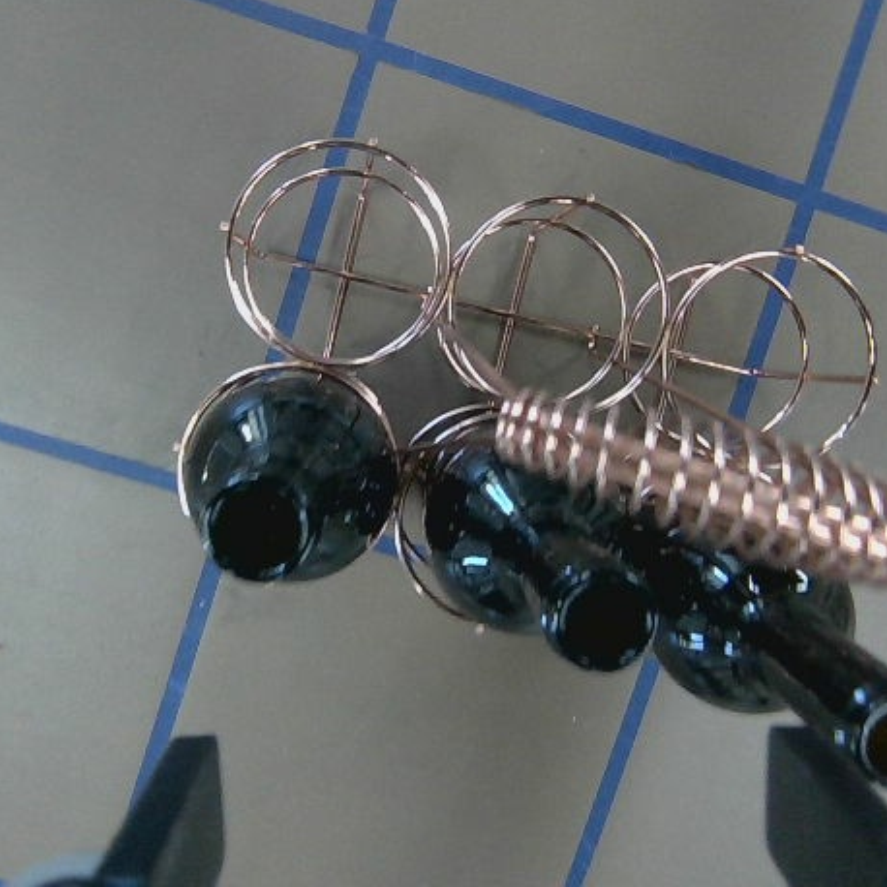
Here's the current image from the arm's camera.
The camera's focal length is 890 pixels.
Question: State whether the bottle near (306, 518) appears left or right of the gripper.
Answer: left

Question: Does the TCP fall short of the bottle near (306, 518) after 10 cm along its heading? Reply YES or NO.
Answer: NO

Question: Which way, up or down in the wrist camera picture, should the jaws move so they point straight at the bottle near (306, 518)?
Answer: up

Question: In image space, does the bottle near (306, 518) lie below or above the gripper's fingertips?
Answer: above

